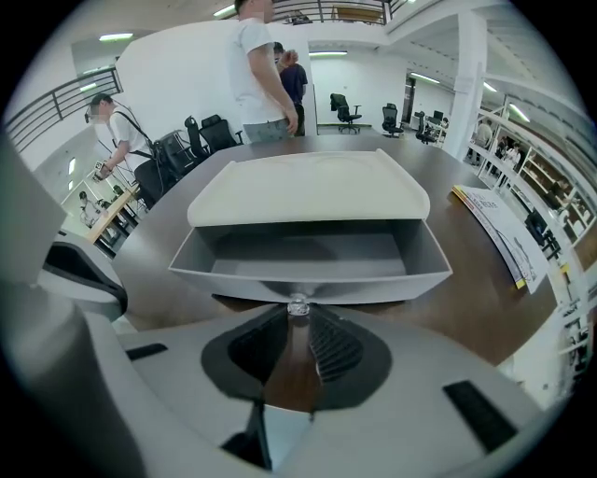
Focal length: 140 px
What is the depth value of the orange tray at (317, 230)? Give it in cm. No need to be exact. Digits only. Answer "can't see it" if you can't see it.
can't see it

What is the direct line distance between pixel (233, 222) and pixel (284, 211)? Give it in cm. No need to be exact. Digits only.
5

Which of pixel (336, 152) and pixel (227, 284) is at the front, depth-wise?
pixel (227, 284)

Locate the empty drawer with one point. Answer "can't see it" if you can't see it.
(308, 251)

